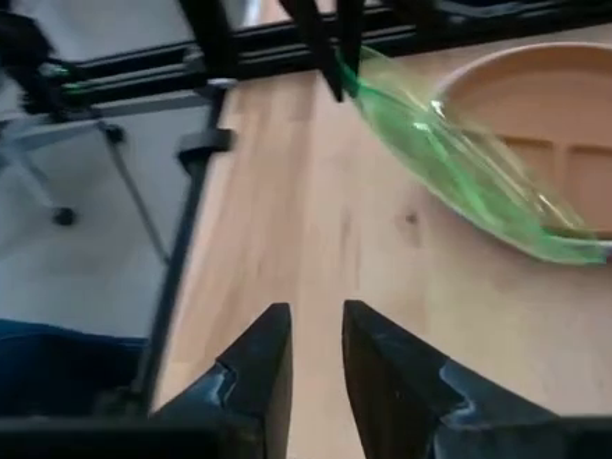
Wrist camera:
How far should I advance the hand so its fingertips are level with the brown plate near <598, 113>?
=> 24.9 centimeters ahead.
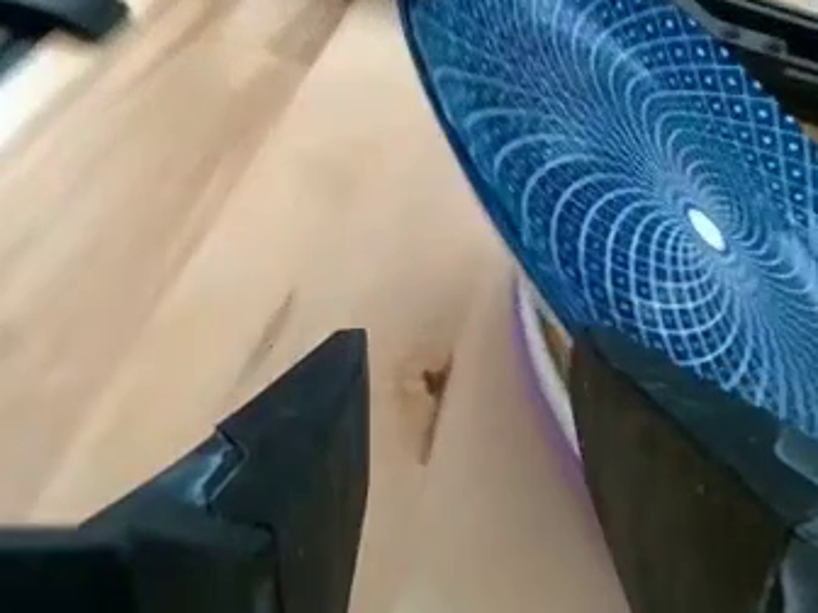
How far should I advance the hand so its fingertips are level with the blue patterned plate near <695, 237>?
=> 8.5 centimeters ahead.
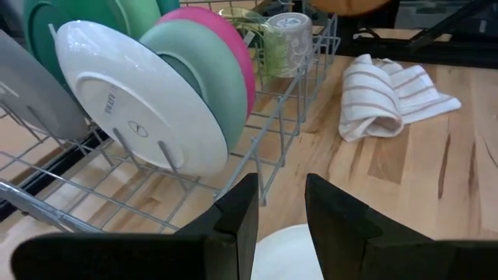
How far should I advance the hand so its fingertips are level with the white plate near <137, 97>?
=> 13.7 centimeters ahead.
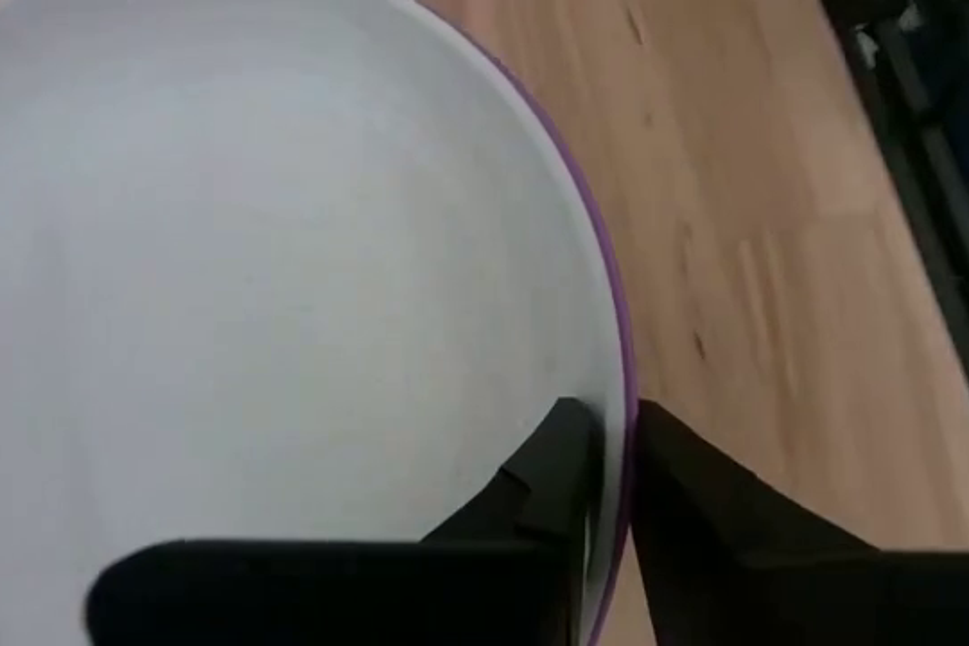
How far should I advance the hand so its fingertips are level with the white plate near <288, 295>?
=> 3.8 centimeters ahead.
